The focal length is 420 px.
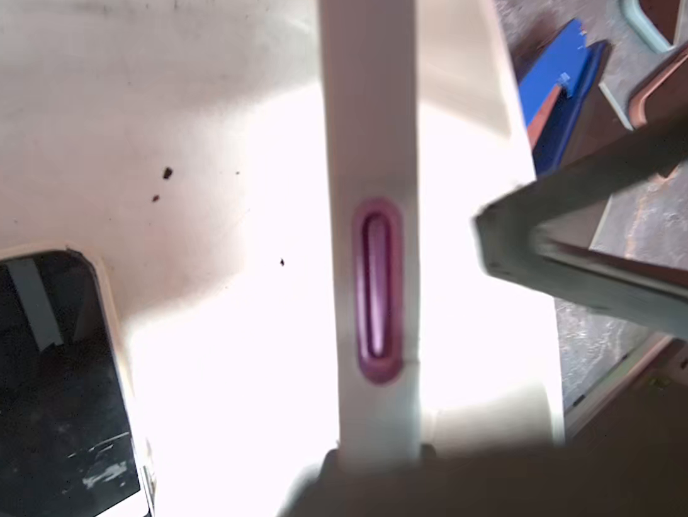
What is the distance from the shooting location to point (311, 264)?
0.685 ft

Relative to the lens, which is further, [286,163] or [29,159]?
[286,163]

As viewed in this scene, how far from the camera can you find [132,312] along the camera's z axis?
0.177 meters

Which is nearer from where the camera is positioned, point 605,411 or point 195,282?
point 195,282

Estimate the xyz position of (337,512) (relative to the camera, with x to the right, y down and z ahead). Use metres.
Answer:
(-0.001, 0.037, 0.069)

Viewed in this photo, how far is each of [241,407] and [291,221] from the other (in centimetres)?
8.1

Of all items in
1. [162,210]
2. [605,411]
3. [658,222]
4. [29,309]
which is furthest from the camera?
[658,222]

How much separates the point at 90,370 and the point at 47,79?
0.100 metres

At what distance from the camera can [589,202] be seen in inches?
3.37

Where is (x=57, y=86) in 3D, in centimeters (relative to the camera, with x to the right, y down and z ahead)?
(-10.4, -6.0, 16.2)

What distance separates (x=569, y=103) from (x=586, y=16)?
0.103 m

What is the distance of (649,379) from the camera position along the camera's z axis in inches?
13.44

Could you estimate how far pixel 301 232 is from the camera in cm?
20.6

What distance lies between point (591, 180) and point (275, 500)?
7.47 inches

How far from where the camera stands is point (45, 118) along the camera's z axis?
16.1cm

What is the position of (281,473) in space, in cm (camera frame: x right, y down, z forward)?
(-2.7, 9.3, 20.7)

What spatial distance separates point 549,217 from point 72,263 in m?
0.155

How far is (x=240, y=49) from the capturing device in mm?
189

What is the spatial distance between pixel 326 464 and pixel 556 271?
2.44 inches

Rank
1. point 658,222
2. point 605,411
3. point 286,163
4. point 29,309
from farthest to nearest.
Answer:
point 658,222, point 605,411, point 286,163, point 29,309

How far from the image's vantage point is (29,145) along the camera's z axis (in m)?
0.159

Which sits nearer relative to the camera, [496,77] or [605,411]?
[496,77]

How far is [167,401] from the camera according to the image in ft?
0.604
